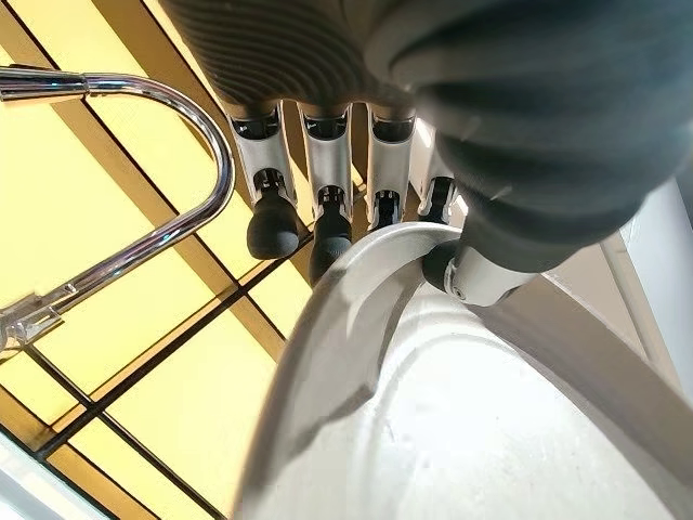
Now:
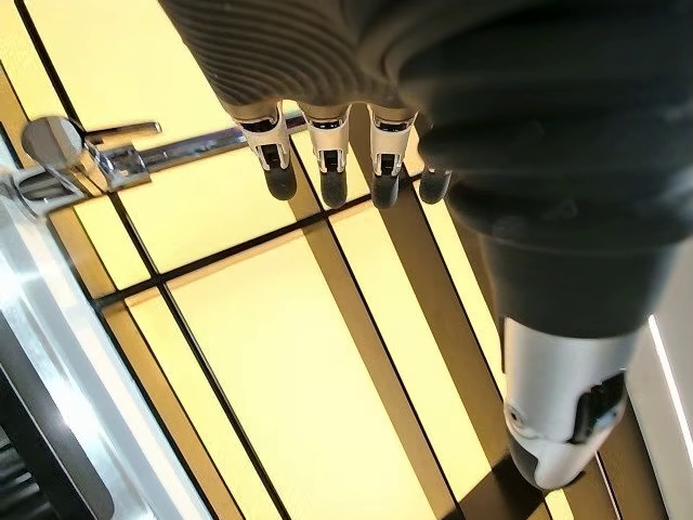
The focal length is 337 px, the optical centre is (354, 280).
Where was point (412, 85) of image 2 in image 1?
on the gripper
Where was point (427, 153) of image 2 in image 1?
on the gripper
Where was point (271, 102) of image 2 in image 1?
on the gripper
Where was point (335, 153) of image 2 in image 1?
moved
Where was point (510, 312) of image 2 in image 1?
on the gripper
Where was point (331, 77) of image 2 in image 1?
on the gripper
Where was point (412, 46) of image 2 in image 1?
on the gripper
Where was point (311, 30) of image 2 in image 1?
on the gripper
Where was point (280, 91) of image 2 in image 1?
on the gripper
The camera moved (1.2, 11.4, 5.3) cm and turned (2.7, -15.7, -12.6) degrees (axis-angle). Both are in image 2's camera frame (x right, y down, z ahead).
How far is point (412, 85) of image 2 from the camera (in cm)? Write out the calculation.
Same point in image 1: it moves with the camera, so can't triangulate
Depth by eye ≈ 5.7 cm
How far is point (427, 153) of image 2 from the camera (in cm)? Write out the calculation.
Same point in image 1: it moves with the camera, so can't triangulate
Depth by eye ≈ 6.3 cm
